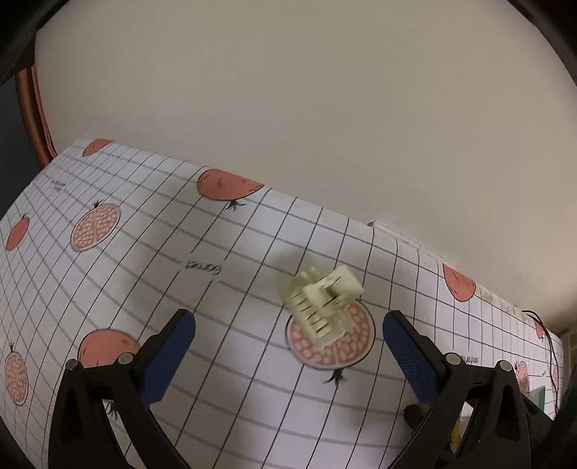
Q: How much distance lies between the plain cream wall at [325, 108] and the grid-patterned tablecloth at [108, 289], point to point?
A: A string stretched from the plain cream wall at [325, 108] to the grid-patterned tablecloth at [108, 289] would measure 24.9 cm.
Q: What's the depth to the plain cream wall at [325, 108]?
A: The z-distance from the camera to the plain cream wall at [325, 108] is 18.7 cm.
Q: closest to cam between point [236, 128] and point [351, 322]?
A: Looking at point [236, 128] and point [351, 322], what sits nearer the lens is point [351, 322].
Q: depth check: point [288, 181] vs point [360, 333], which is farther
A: Looking at point [288, 181] and point [360, 333], the one further back is point [288, 181].
